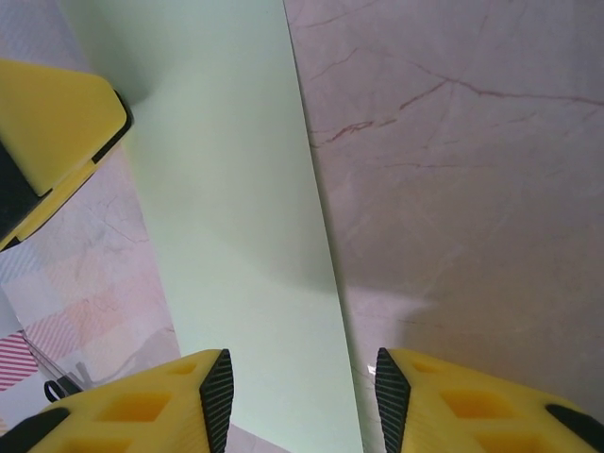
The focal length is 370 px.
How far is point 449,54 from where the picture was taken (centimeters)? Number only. 6.4
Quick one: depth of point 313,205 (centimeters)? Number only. 9.7
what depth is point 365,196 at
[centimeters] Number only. 8.5
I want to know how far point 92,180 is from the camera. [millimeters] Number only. 186
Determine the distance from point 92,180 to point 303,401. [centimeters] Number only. 14.6
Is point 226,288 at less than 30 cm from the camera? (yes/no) yes
